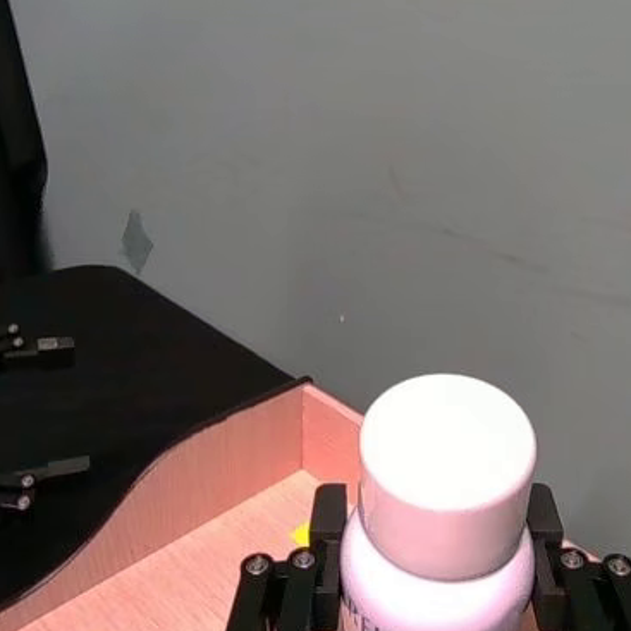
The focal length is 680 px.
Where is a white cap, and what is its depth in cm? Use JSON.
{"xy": [446, 442], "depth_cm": 12.6}
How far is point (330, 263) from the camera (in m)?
0.55
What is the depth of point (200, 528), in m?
0.33
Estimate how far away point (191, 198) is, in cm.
66.2
